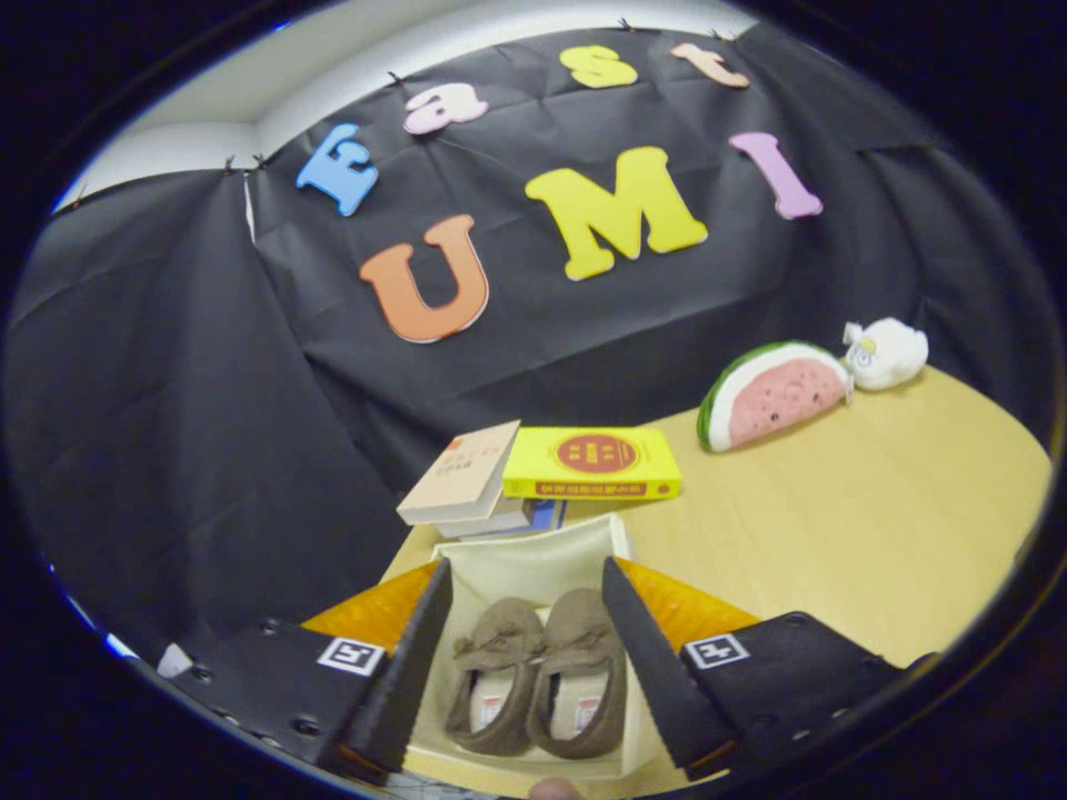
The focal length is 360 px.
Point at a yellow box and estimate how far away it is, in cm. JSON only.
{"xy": [571, 462], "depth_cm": 54.9}
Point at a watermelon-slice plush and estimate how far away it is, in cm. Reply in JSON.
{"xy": [788, 379], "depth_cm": 49.8}
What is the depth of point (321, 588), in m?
0.717
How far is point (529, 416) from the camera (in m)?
0.921
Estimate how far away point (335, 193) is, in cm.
73.0
